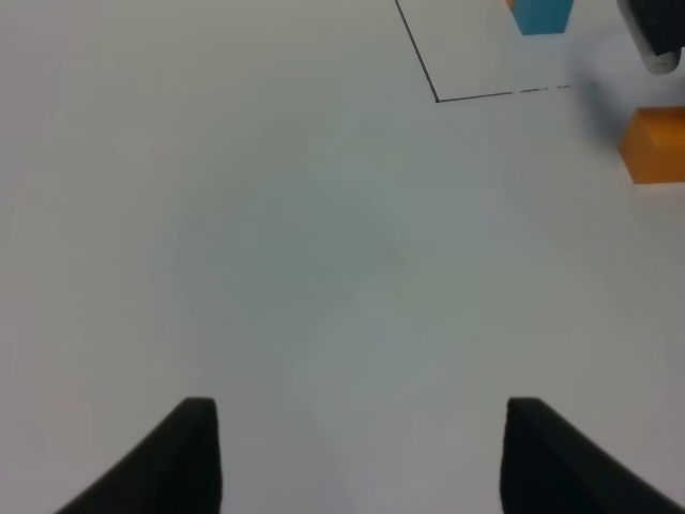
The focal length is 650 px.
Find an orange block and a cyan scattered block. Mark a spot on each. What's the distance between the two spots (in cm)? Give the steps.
Orange block: pixel (653, 145), depth ≈ 36.8 cm
Cyan scattered block: pixel (548, 20), depth ≈ 48.4 cm
Difference across the image ≈ 11.3 cm
Depth difference = 48.4 - 36.8 = 11.6 cm
Total distance = sqrt(difference across the image^2 + depth difference^2) = sqrt(11.3^2 + 11.6^2) = 16.2 cm
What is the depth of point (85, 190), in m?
0.383
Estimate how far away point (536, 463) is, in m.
0.104
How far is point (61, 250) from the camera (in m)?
0.353
